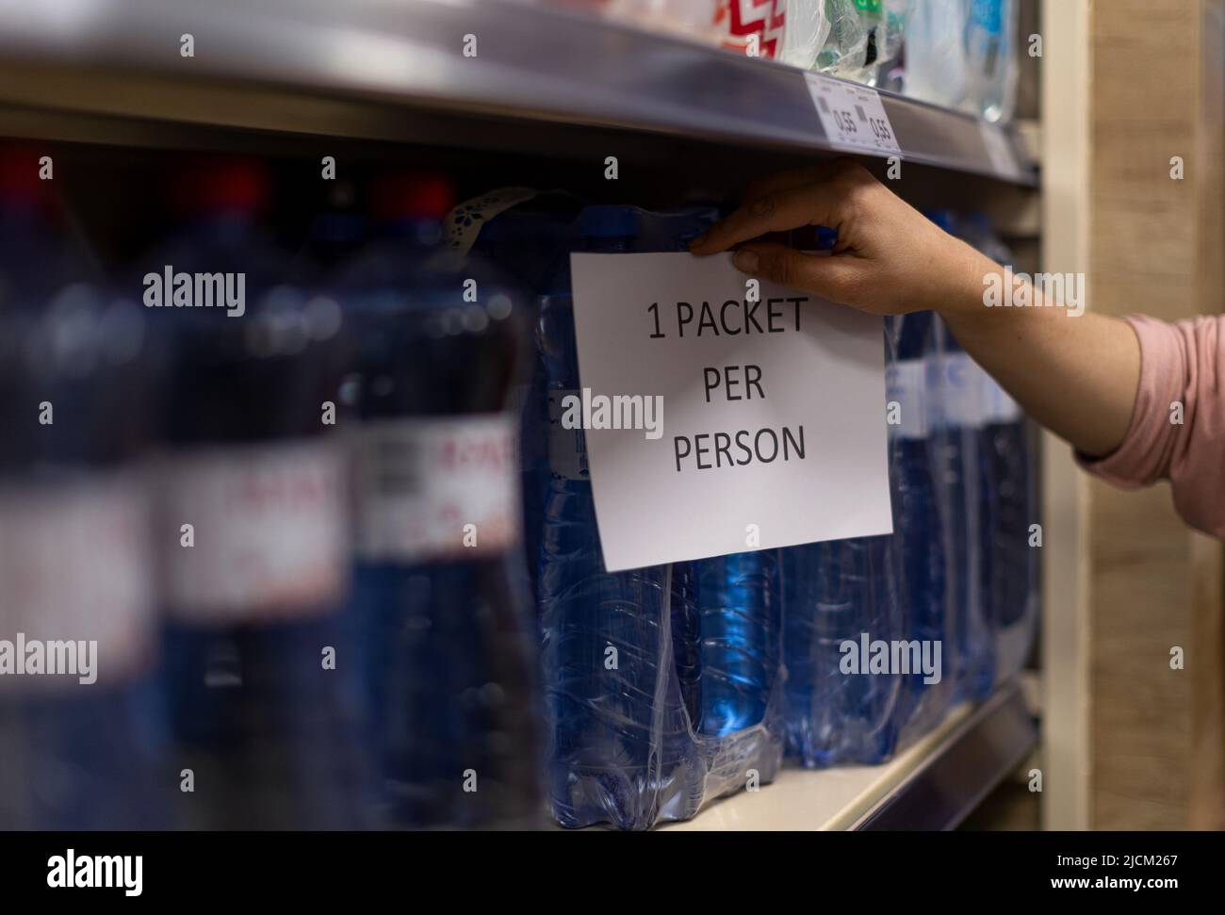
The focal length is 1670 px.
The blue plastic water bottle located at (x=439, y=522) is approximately 8 cm in width.
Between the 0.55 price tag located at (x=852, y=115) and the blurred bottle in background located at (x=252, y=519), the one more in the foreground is the blurred bottle in background.
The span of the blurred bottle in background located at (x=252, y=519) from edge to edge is 8 cm.
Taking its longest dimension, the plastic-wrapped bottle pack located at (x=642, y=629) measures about 31 cm.
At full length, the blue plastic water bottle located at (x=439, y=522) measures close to 31 cm.
